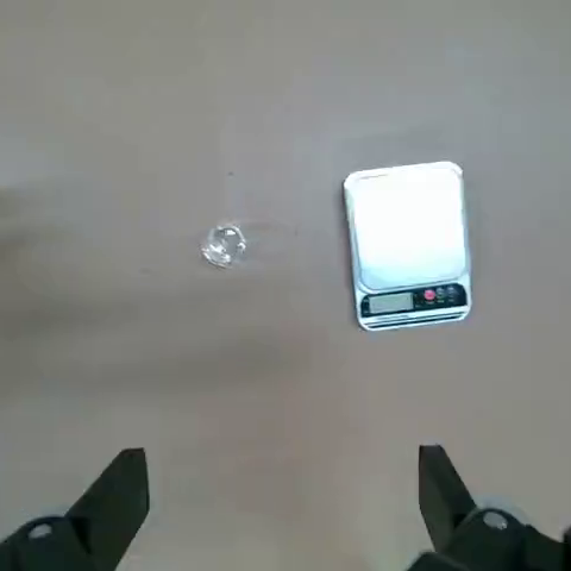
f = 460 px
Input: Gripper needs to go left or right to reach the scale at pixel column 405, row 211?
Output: right
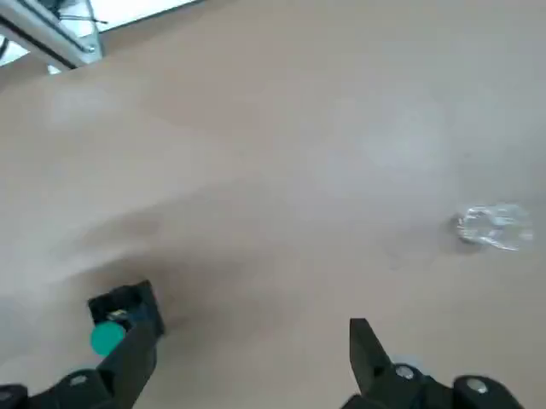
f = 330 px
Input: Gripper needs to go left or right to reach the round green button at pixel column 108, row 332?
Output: left
